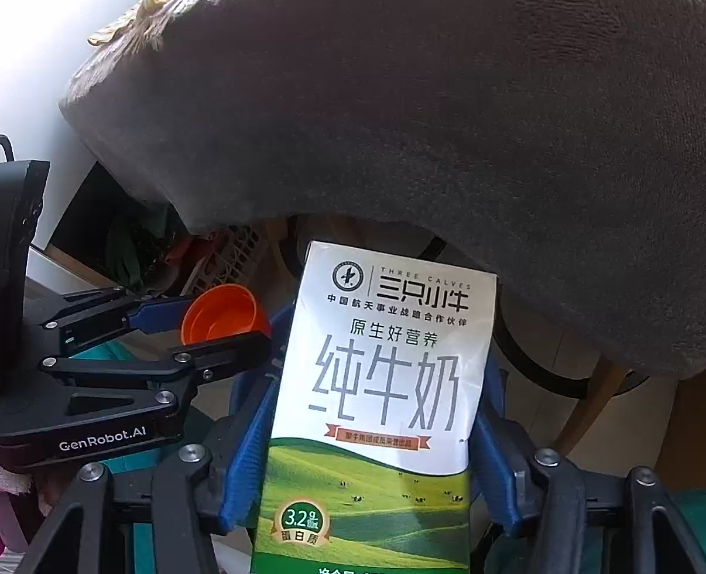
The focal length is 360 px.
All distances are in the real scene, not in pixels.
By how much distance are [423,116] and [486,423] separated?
0.388ft

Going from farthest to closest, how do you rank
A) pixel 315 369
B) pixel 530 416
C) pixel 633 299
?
pixel 530 416
pixel 633 299
pixel 315 369

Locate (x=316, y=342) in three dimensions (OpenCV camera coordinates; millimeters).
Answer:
(-10, 15, 100)

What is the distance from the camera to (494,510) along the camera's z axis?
0.07 metres

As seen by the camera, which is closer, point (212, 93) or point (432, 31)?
point (432, 31)

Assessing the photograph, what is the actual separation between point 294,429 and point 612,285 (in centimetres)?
16.4

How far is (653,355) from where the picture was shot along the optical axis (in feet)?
0.53

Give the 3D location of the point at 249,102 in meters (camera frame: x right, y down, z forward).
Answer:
(-0.056, -0.098, 0.168)

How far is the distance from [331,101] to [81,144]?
0.45 meters

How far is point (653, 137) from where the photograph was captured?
0.255 feet

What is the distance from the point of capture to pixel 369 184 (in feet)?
0.74

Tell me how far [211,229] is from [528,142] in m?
0.37

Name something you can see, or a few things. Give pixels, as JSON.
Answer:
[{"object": "cup", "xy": [224, 320]}]

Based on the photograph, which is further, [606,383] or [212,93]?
[606,383]

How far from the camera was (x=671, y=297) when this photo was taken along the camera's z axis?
4.87 inches

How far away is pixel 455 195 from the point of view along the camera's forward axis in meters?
0.18

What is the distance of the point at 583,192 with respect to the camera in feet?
0.40

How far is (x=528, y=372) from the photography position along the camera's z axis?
1.526ft
